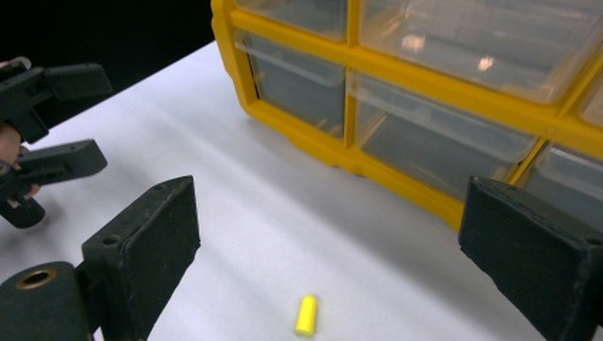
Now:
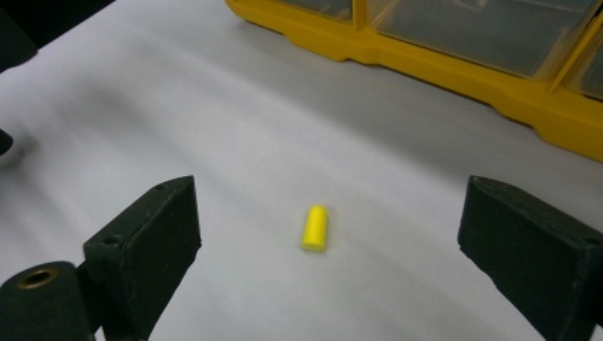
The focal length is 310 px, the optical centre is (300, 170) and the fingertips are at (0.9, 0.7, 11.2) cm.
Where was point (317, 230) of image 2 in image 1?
[308, 319]
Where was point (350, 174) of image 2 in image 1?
[336, 267]
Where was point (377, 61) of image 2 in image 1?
[362, 174]
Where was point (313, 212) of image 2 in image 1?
[305, 301]
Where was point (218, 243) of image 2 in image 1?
[224, 322]
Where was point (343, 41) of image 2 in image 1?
[334, 155]
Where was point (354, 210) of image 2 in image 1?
[338, 301]
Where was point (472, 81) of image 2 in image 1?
[434, 204]
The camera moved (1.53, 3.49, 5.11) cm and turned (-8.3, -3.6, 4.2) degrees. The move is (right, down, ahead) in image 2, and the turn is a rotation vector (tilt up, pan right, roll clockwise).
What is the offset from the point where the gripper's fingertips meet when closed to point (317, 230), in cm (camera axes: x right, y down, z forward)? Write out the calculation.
Match in image 1: (308, 319)
Lens distortion: small
Without the rotation = (308, 319) rotated by (8.3, 3.6, -4.2) degrees = (335, 266)
Disparity in y = 266 - 230 = 36 px
Pixels from centre = 266 - 170 = 96 px
Depth = (focal length * move down - pixels from centre * move ahead) / disparity = (310 * 3.49 - 96 * 5.11) / 36 = (1081.9 - 490.56) / 36 = 591.34 / 36 = 16.4 cm
Right of the camera = (x - centre x) * depth / focal length = (317 - 300) * 16.4 / 310 = 0.9 cm
Down from the camera = (y - centre y) * depth / focal length = (230 - 170) * 16.4 / 310 = 3.2 cm
Offset = (right, down, depth) - fingertips = (0.9, 3.2, 16.4) - (0.9, 0.7, 11.2) = (0.0, 2.5, 5.2) cm
Between the fingers? no
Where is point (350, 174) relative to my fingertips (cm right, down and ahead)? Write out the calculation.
Match in image 1: (336, 267)
Lens distortion: small
Without the rotation = (336, 267) rotated by (8.3, 3.6, -4.2) degrees = (360, 217)
Disparity in y = 217 - 174 = 43 px
Pixels from centre = 217 - 170 = 47 px
Depth = (focal length * move down - pixels from centre * move ahead) / disparity = (310 * 3.49 - 47 * 5.11) / 43 = (1081.9 - 240.17) / 43 = 841.73 / 43 = 19.6 cm
Right of the camera = (x - centre x) * depth / focal length = (350 - 300) * 19.6 / 310 = 3.2 cm
Down from the camera = (y - centre y) * depth / focal length = (174 - 170) * 19.6 / 310 = 0.3 cm
Offset = (right, down, depth) - fingertips = (3.2, 0.3, 19.6) - (0.9, 0.7, 11.2) = (2.3, -0.4, 8.4) cm
Between the fingers? no
